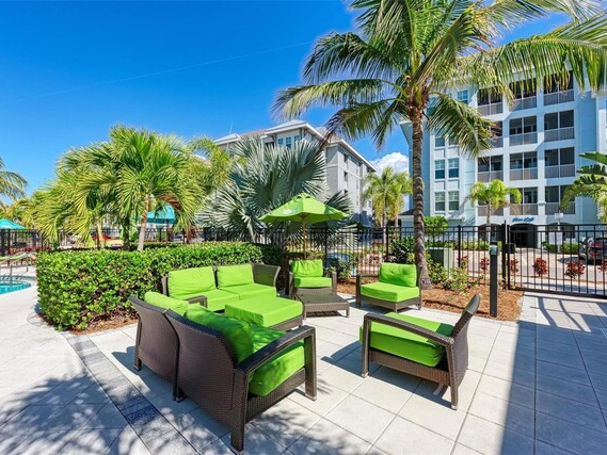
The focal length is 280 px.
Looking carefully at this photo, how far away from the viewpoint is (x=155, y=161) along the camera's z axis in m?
5.57

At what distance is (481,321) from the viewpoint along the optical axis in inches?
202

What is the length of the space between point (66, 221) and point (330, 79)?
7.09m

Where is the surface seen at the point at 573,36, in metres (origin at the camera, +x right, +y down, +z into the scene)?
(4.37, -3.11, 4.65)

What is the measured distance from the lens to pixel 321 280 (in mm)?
5994

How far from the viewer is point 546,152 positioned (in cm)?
2191

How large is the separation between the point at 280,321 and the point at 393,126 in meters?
6.72

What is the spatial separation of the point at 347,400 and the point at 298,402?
1.61ft

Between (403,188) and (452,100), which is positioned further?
(403,188)

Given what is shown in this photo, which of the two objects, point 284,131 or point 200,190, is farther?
point 284,131

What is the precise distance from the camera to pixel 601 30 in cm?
433

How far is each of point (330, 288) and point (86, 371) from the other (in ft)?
13.8

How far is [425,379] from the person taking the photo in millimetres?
3187

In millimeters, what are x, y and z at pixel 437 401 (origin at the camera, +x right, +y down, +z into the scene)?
(1315, 1709, 2769)

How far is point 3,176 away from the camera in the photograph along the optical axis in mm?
15584

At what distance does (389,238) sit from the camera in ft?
30.1

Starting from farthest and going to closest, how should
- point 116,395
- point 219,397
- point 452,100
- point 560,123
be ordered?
point 560,123 > point 452,100 > point 116,395 > point 219,397

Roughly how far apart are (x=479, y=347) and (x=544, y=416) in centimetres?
151

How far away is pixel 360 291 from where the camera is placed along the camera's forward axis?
5.96 metres

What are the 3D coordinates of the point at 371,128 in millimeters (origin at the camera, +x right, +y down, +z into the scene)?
(1877, -2756, 7744)

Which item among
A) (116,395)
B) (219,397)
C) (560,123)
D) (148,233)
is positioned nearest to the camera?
(219,397)

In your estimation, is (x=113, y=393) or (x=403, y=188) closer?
(x=113, y=393)

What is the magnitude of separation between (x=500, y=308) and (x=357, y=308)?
9.38 ft
